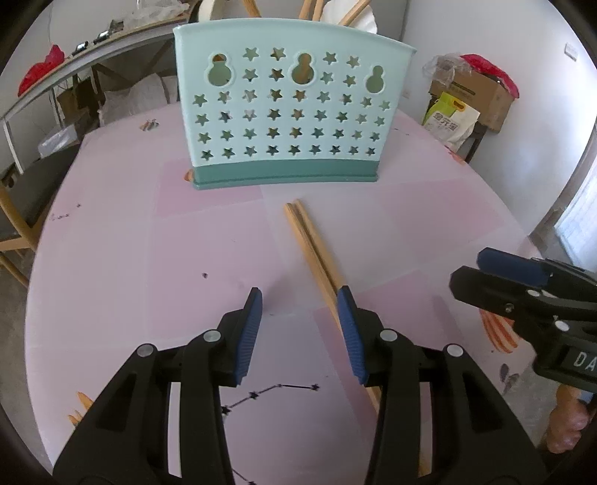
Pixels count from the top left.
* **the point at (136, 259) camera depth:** 137 mm.
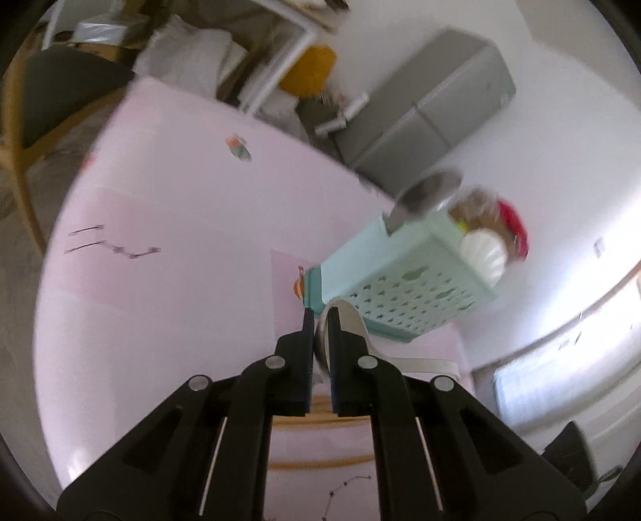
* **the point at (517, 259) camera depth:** 1302 mm.
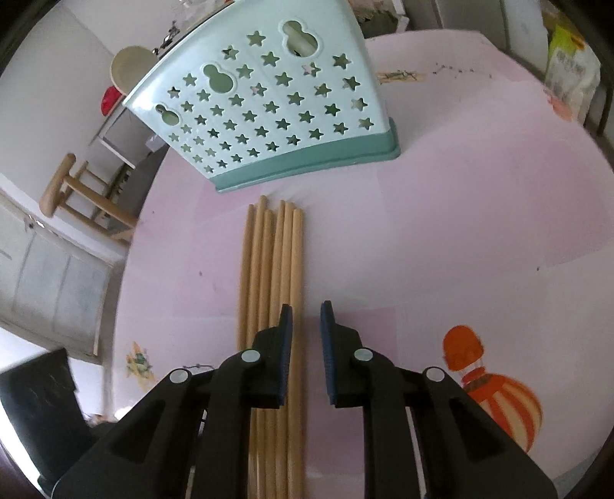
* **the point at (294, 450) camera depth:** 100 mm.
